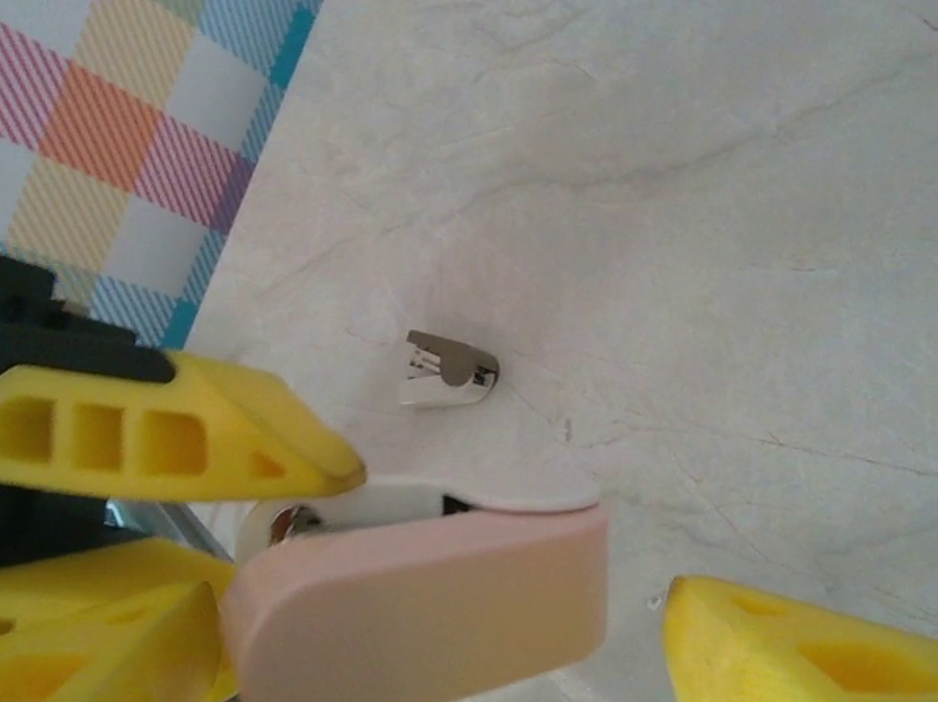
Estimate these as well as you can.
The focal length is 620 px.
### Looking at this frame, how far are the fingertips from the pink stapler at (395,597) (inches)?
0.6 inches

